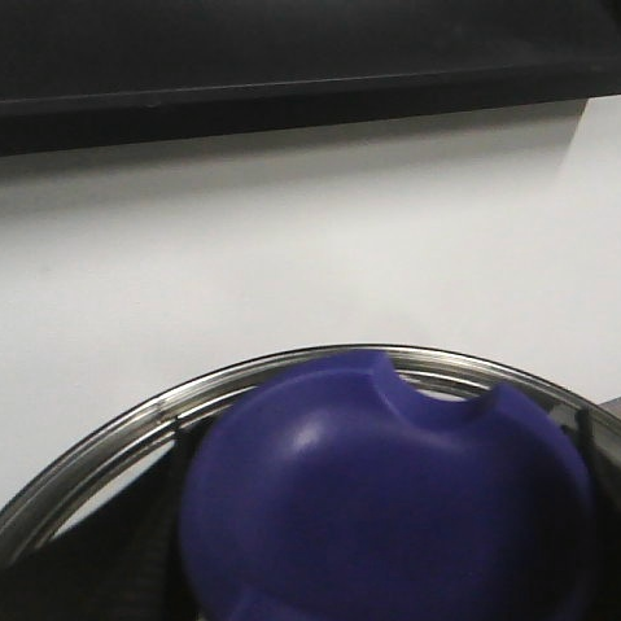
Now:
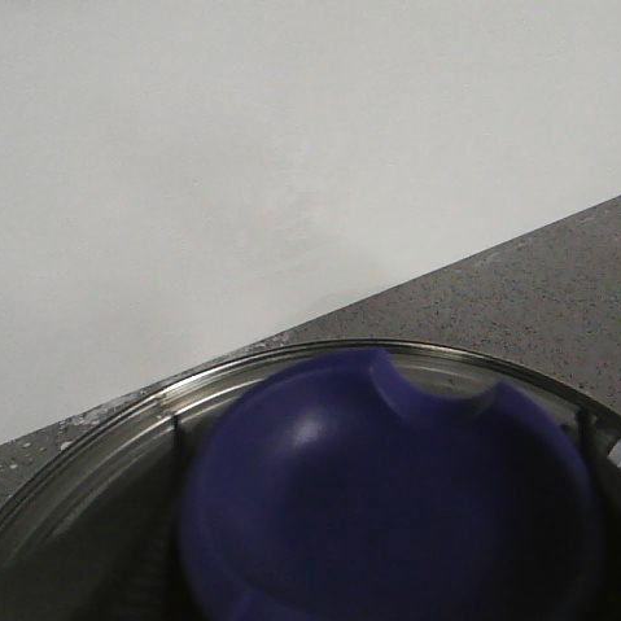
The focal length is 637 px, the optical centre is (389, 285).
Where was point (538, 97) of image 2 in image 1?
out of view
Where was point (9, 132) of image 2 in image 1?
[281, 314]
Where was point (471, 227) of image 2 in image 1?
[585, 385]
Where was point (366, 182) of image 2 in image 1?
[505, 347]
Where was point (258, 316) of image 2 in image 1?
hidden
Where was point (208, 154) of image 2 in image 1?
[397, 327]
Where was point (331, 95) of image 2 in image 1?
[486, 284]
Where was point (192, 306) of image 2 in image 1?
hidden
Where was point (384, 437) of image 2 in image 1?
moved
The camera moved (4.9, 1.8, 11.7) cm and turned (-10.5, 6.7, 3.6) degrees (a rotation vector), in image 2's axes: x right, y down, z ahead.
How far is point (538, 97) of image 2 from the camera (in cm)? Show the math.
Same point in image 1: out of view, so can't triangulate
Depth: about 48.4 cm
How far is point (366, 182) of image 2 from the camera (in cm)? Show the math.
Same point in image 1: (505, 347)
Lens distortion: small
With the camera's turn undone = (505, 347) rotated by (10.5, -6.7, -3.6) degrees = (429, 225)
Disparity in x = 429 - 366 = 63 px
Pixels from centre = 429 - 389 = 40 px
Depth = (focal length * move right - pixels from centre * move ahead) / disparity = (637 * 4.9 - 40 * 11.7) / 63 = (3121.3 - 468) / 63 = 2653.3 / 63 = 42.1 cm
